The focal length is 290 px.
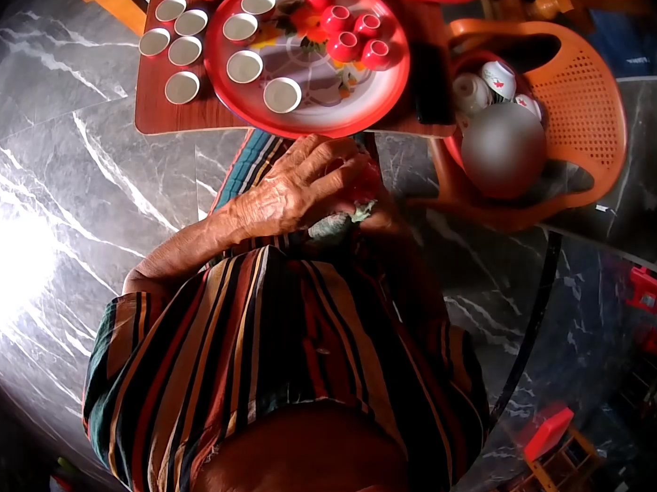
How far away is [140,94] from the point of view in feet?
1.243

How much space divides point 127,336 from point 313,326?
0.564ft

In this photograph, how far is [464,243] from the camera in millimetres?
1113

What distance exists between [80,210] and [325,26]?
1104 mm

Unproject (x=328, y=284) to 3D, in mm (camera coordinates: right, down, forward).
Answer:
(1, 41, 309)

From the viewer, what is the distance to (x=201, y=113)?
1.338ft

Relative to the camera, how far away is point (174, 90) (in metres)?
0.374

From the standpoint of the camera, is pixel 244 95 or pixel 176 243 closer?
pixel 176 243

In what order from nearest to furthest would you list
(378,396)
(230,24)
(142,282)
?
1. (378,396)
2. (142,282)
3. (230,24)

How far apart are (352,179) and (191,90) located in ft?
1.046

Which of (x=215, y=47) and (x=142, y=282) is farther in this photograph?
(x=215, y=47)

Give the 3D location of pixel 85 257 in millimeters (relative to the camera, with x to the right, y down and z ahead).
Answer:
(-988, 53, 876)

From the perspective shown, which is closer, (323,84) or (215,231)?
(215,231)

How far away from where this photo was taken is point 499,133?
0.573 metres

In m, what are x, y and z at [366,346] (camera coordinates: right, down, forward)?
(0.035, 0.087, 0.240)

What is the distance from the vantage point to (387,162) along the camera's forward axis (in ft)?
1.650

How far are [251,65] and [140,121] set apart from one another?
21.7cm

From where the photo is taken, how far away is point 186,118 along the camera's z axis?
0.404 metres

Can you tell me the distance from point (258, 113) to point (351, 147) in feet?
0.728

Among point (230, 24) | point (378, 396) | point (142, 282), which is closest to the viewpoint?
point (378, 396)

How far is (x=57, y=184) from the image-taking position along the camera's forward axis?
2.552 ft

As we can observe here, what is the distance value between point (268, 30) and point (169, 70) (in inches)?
7.40

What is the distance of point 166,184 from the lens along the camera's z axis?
862 millimetres
